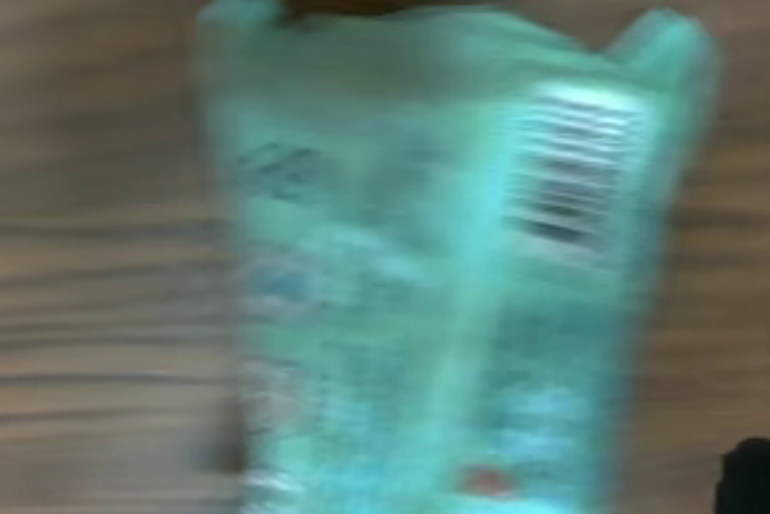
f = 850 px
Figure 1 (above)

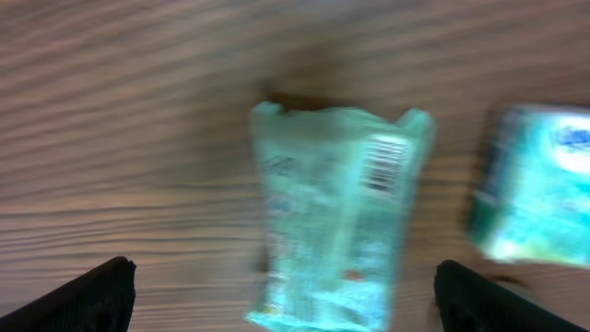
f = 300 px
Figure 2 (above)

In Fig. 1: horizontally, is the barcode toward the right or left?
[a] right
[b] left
[a]

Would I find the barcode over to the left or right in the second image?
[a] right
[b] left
[a]

